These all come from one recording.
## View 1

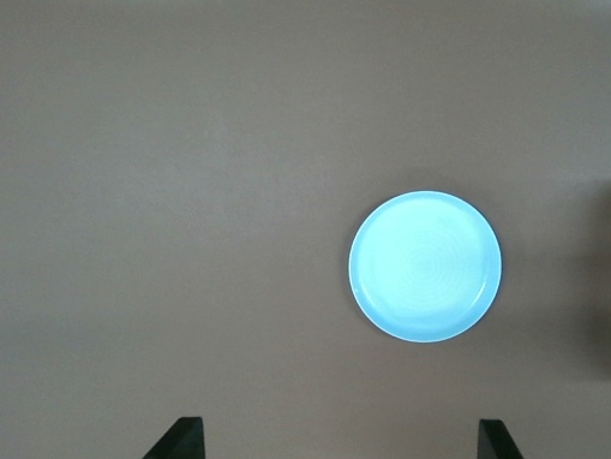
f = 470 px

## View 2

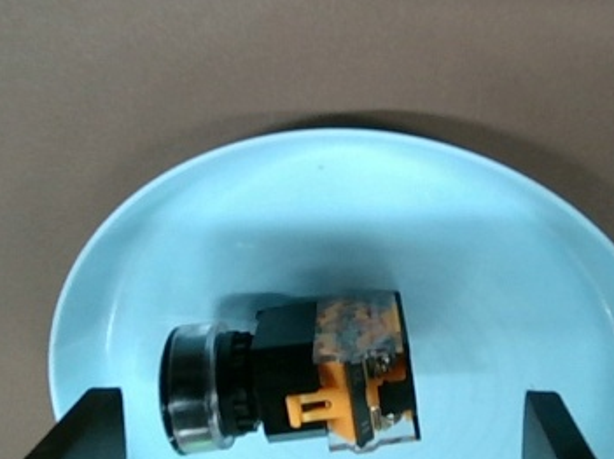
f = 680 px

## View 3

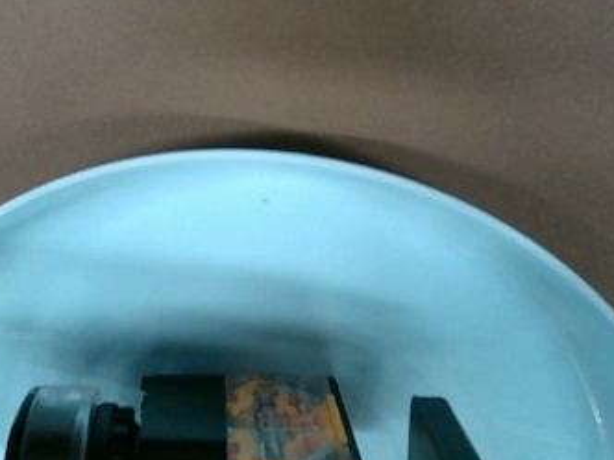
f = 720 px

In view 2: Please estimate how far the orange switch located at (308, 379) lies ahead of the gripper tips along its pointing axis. 0.008 m
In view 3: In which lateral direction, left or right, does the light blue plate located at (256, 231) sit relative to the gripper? right
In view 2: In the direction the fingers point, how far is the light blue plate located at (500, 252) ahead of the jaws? 0.026 m
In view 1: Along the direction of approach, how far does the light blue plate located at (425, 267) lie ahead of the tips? 0.421 m
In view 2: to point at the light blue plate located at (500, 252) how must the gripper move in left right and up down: 0.047 m to the right and 0.038 m up
